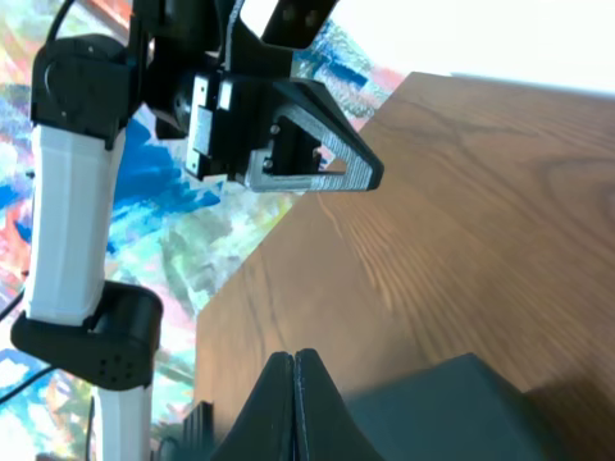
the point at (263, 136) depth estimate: 24 cm
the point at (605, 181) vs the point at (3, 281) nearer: the point at (605, 181)
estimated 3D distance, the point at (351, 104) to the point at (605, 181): 83 cm
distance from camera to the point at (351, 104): 118 cm
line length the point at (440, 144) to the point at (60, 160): 57 cm
